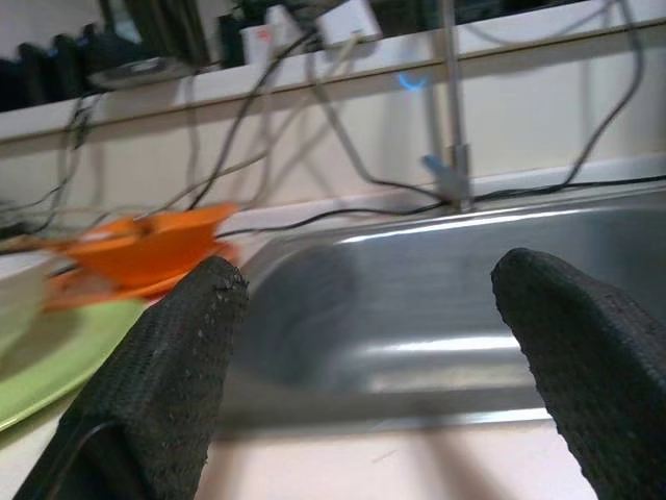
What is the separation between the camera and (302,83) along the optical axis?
0.583 metres

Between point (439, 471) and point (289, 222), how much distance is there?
0.528 m

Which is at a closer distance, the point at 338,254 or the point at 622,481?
the point at 622,481

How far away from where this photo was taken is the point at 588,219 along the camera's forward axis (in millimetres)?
509

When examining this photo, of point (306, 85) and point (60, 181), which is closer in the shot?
point (306, 85)

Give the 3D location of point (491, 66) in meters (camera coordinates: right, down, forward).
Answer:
(0.210, -0.250, 0.563)

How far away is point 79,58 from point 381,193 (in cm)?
53.8

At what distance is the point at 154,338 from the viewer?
0.223ft

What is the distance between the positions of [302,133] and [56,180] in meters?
0.420

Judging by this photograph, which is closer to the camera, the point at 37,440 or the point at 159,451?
the point at 159,451

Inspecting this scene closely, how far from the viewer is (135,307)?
334 millimetres

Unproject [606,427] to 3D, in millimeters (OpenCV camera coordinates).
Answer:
(44, 29, 68)

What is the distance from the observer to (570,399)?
0.251ft

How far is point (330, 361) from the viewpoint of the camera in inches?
21.49

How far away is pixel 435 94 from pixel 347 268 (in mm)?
275

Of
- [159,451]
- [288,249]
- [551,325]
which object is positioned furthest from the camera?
[288,249]

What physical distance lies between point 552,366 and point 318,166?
58.1 cm

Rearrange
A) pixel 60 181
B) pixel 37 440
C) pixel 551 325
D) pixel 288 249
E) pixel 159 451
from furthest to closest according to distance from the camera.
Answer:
pixel 60 181 → pixel 288 249 → pixel 37 440 → pixel 551 325 → pixel 159 451

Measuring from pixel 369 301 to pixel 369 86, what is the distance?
11.83 inches

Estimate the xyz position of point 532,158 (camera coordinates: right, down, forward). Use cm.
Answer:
(28.0, -13.3, 59.8)

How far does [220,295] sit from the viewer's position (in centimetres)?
8.6

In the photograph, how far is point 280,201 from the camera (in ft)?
2.171

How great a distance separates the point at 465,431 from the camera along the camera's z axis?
0.531 ft
